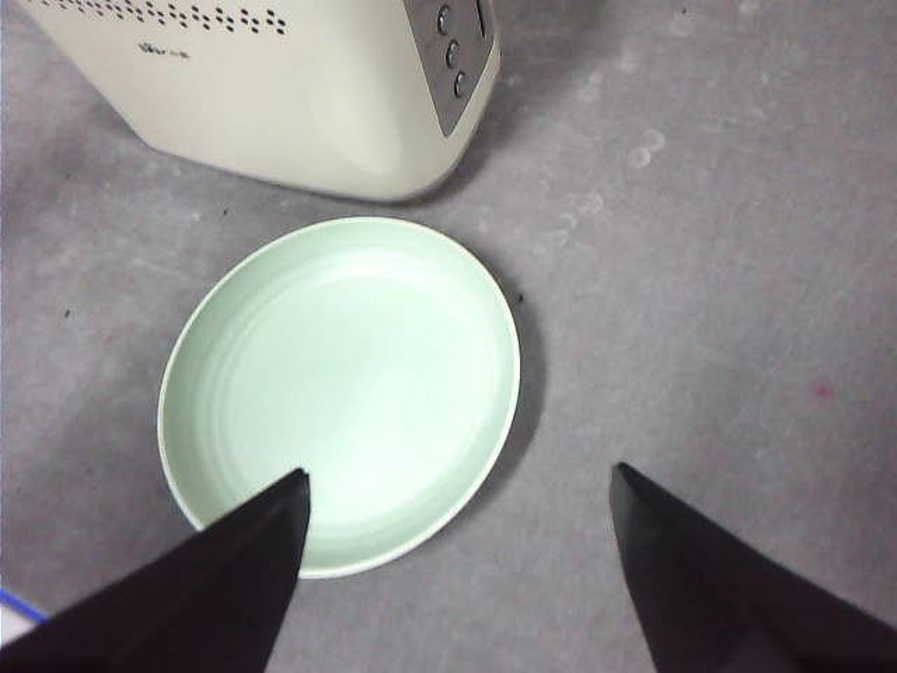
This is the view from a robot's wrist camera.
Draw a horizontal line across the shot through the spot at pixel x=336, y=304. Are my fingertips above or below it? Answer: In the shot, the fingertips are below the spot at pixel x=336, y=304.
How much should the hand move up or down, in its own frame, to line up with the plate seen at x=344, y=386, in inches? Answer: Go 3 in down.
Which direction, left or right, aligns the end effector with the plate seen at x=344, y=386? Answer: I'm going with left.
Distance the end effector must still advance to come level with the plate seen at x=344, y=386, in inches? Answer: 9 in ahead.
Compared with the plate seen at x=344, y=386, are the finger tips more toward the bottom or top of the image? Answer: The finger tips are nearer the bottom of the image than the plate seen at x=344, y=386.
